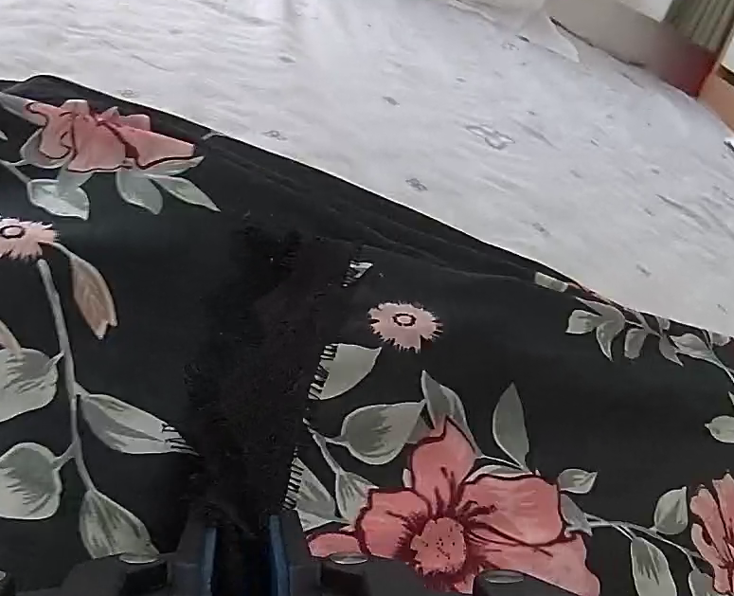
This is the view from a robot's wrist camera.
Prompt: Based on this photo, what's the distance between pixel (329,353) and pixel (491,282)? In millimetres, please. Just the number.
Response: 93

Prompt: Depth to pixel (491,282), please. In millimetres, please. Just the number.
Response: 287

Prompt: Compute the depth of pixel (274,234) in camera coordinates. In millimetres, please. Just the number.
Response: 255

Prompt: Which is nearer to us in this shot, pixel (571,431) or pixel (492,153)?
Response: pixel (571,431)

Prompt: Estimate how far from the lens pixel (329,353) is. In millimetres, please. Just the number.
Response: 223

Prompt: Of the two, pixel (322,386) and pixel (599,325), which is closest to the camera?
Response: pixel (322,386)

